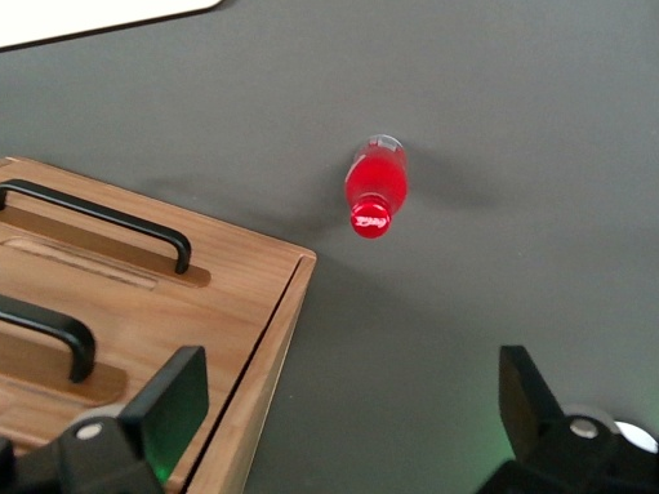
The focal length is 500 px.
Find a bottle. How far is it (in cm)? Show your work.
Pixel: (377, 186)
Edges: (344, 187), (408, 187)
Size in pixels = 408 − 344 = 64 px
Physical size ≈ 5.2 cm
Depth = focal length × physical size ÷ size in pixels = 500 × 5.2 ÷ 64 = 40.6 cm
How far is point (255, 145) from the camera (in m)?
0.516
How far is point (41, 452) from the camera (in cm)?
9.7
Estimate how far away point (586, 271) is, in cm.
55.0
